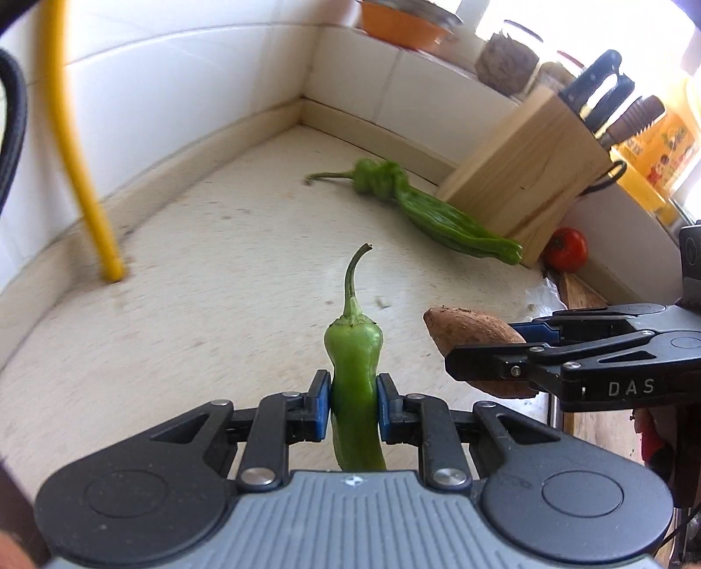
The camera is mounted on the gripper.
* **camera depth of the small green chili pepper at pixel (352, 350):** 12.3 cm
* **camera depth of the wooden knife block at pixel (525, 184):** 32.2 cm
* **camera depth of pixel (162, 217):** 26.7 cm
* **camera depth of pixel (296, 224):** 31.4 cm
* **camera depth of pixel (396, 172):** 34.3 cm
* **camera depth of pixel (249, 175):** 33.9 cm
